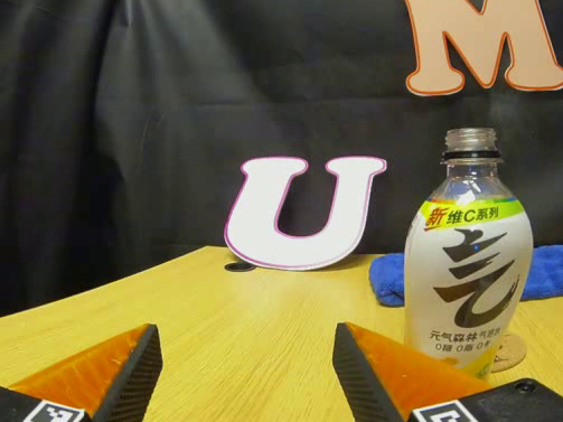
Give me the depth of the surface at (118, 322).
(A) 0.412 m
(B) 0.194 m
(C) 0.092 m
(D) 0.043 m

A

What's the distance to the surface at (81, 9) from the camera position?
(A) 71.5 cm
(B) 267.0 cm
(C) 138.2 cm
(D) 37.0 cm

A

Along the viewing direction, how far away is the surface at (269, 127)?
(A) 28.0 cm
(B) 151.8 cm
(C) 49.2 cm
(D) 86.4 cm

D

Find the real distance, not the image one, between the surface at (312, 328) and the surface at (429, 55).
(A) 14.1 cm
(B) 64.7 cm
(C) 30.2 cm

B

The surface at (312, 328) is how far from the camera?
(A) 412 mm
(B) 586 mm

A

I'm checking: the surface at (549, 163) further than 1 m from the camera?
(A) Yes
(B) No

B

